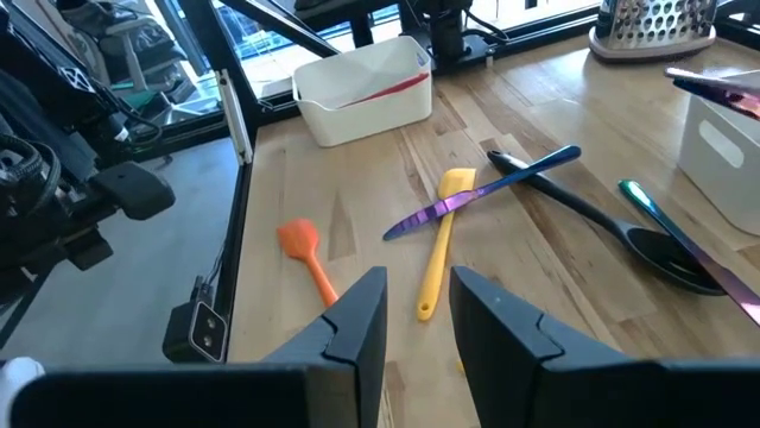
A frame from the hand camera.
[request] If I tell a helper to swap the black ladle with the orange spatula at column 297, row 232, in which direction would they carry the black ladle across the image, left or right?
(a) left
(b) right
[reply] (a)
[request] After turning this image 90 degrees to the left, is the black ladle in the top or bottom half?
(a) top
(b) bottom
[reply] (a)
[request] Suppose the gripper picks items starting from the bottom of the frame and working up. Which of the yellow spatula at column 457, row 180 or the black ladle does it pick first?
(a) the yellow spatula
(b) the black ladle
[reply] (b)
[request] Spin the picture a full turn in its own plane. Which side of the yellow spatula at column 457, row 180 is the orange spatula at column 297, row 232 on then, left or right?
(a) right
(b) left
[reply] (b)
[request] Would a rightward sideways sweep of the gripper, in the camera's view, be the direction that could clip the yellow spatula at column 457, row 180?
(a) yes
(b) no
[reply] (a)
